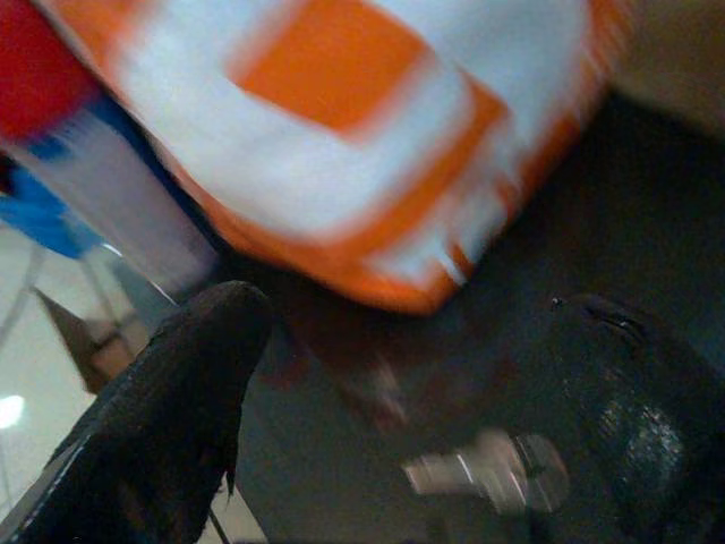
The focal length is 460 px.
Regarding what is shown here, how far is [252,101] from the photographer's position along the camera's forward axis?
16.5 centimetres

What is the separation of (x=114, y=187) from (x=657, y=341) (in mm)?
280

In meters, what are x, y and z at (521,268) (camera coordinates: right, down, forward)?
(0.102, -0.005, 0.290)

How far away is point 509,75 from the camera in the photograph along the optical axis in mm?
204

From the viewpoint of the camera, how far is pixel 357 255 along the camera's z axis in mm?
227

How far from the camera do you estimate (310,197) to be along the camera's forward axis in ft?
0.65

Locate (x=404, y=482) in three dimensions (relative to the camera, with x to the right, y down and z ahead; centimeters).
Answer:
(2.3, 10.8, 24.1)

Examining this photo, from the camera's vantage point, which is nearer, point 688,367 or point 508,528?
point 688,367

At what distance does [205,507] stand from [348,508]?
7.64 inches

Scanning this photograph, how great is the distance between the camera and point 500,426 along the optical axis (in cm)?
24.2

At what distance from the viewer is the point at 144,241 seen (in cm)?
30.0

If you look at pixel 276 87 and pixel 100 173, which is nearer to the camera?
pixel 276 87

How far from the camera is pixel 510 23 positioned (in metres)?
0.19

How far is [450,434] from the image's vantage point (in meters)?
0.25

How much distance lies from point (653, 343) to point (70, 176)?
11.08 inches

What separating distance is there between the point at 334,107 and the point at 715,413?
0.15 metres

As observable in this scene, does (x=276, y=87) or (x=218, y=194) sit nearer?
(x=276, y=87)
